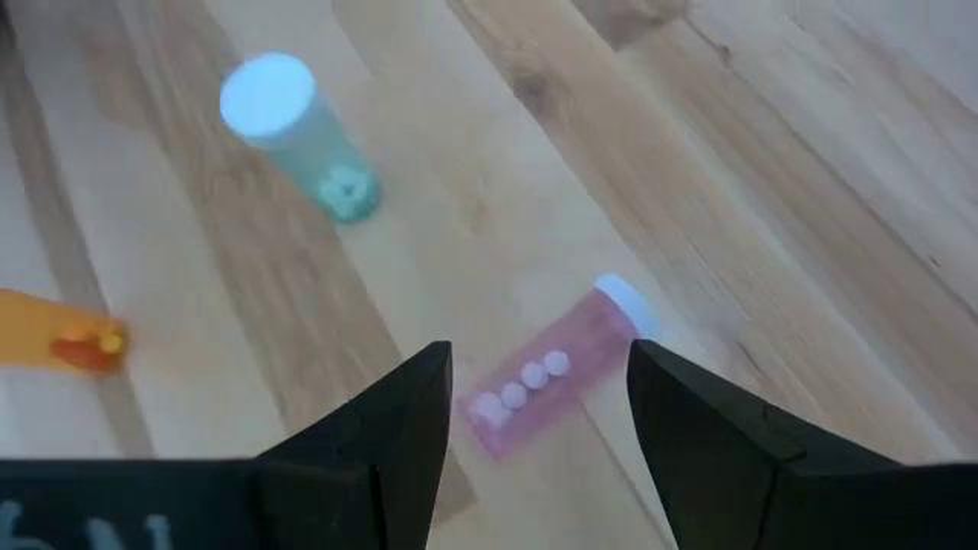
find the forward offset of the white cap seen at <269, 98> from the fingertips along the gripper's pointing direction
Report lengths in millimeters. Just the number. 44
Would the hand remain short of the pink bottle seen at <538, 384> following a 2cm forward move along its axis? yes
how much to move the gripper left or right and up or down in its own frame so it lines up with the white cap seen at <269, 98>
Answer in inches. 2.8 to the left; 2.1 up
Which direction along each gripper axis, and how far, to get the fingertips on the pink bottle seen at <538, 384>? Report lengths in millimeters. 3 to the right; 33 down; 43 forward
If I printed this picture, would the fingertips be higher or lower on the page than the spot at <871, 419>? higher
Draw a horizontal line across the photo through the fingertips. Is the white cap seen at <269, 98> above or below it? above
